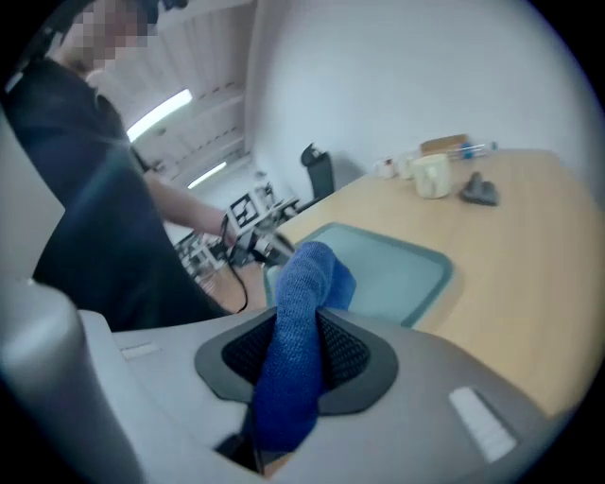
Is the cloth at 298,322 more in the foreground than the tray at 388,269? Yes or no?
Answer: Yes
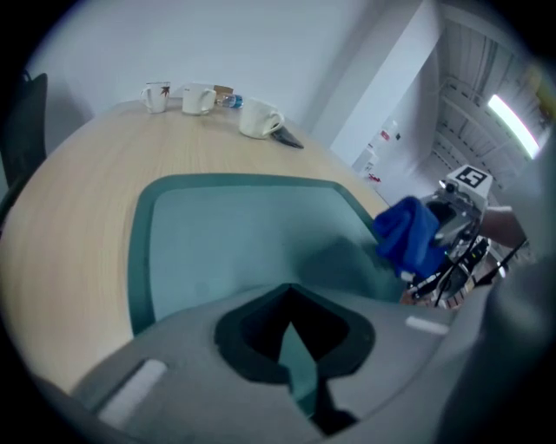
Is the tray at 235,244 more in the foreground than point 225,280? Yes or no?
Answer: No
